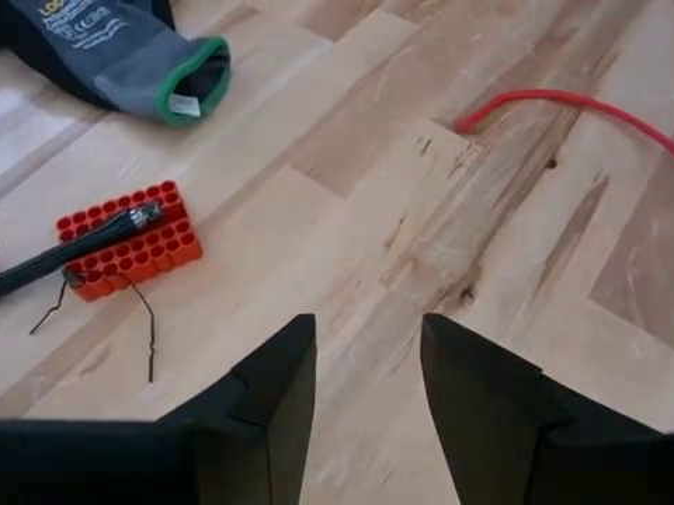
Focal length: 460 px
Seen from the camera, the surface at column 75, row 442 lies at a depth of 0.034 m.
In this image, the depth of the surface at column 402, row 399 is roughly 0.204 m.
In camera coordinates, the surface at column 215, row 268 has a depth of 0.233 m.
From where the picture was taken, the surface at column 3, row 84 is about 0.298 m away.
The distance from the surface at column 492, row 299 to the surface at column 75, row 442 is 0.219 m.
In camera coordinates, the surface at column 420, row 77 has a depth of 0.309 m.
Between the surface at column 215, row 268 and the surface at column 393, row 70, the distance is 0.184 m.
